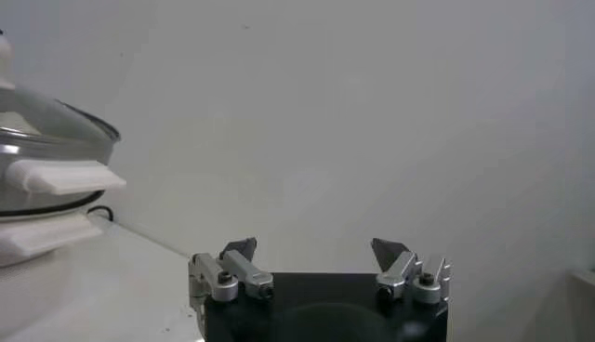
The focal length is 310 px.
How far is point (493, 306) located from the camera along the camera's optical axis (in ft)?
1.817

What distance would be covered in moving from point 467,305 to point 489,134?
1.035ft

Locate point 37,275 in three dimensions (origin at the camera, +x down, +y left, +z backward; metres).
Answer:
(0.108, 0.276, -0.317)

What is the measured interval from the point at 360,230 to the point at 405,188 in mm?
115

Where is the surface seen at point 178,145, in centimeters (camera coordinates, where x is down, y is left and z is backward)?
(-5.4, 24.5, -61.0)

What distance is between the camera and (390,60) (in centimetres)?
54.5

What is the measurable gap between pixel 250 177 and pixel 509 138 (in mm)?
472

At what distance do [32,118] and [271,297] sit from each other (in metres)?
0.465

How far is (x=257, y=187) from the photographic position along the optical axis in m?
0.596

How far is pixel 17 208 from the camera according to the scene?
0.261 metres

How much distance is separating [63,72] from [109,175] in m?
0.480

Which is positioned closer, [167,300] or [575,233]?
[167,300]

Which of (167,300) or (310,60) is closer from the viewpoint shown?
(167,300)

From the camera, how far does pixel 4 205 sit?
9.93 inches

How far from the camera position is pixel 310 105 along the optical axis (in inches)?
22.50

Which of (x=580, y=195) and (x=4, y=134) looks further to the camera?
(x=580, y=195)

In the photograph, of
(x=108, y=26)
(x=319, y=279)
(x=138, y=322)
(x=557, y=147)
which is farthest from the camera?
(x=108, y=26)

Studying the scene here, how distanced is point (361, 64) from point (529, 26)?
11.04 inches

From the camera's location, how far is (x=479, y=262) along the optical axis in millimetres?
551

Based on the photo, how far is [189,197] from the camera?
2.016 ft

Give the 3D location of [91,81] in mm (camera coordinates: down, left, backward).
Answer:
(-188, 432, -623)

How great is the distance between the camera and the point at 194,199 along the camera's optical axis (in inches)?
24.14

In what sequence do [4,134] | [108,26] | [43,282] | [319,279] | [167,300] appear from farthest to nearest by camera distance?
[108,26] > [167,300] > [43,282] > [4,134] > [319,279]
